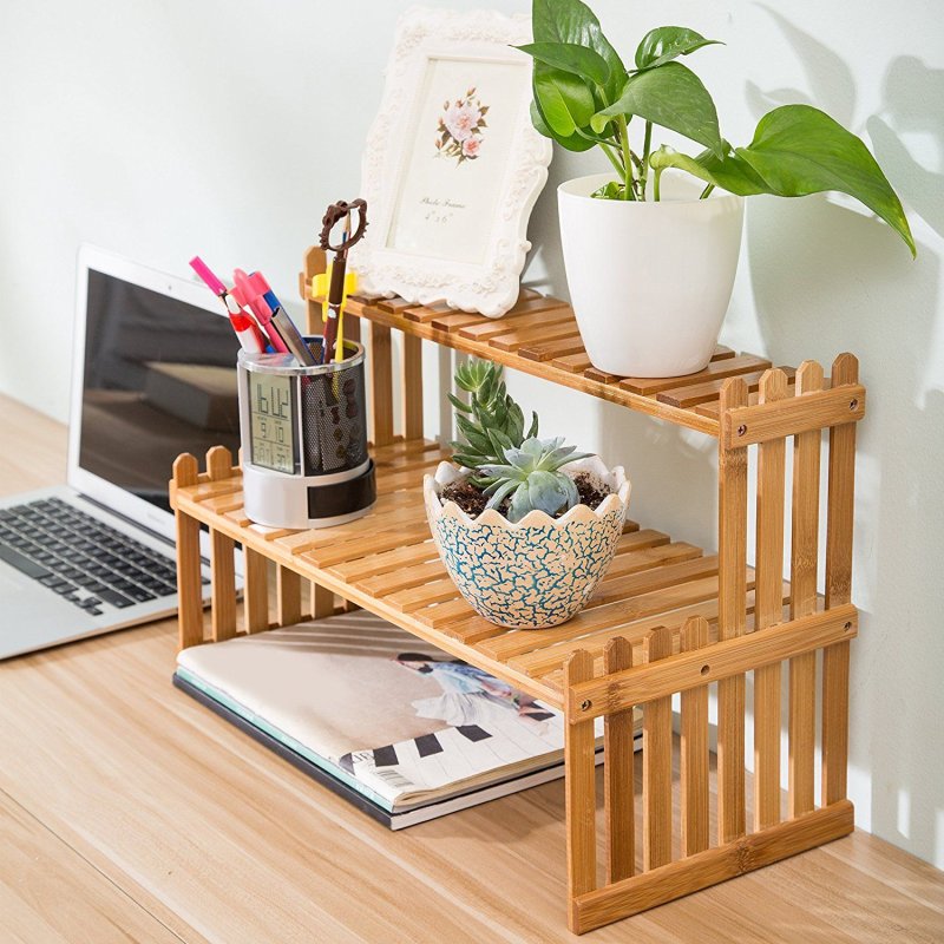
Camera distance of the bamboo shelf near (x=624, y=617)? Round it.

1.2 meters

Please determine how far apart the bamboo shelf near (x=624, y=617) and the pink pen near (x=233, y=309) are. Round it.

0.3 meters

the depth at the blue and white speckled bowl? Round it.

1.2 meters

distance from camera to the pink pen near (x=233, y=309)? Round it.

1.4 meters

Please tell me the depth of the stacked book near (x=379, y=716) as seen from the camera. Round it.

1.3 meters

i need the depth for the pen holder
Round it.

1.3 meters

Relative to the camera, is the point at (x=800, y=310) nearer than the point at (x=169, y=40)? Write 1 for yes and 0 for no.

1

